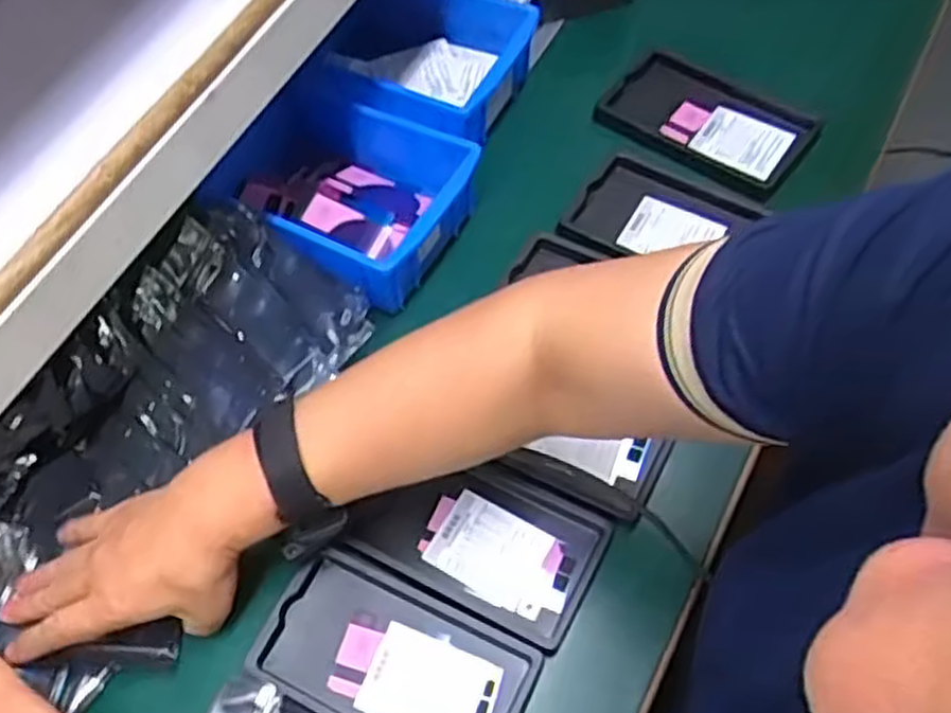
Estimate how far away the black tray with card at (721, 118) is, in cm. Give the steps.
Endpoints: (618, 83), (797, 165)
True size ≈ 16.3 cm
Size in pixels = √((797 − 618)² + (165 − 83)²) = 197 px
Focal length ≈ 820 px
Depth = focal length × true size ÷ size in pixels = 820 × 16.3 ÷ 197 = 67.8 cm
